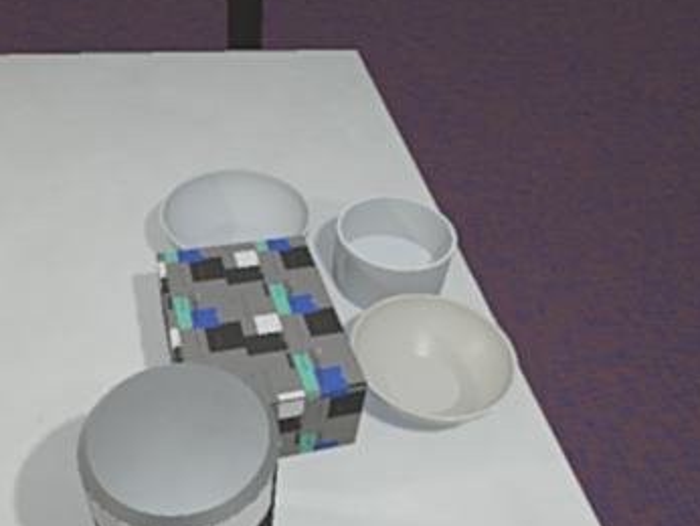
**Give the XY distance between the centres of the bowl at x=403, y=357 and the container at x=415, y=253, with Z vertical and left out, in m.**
roughly 0.099 metres

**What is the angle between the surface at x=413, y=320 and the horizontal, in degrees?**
roughly 50°

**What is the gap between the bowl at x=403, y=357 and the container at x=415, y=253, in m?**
roughly 0.011 metres

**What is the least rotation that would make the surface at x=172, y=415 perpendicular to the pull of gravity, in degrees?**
roughly 0°

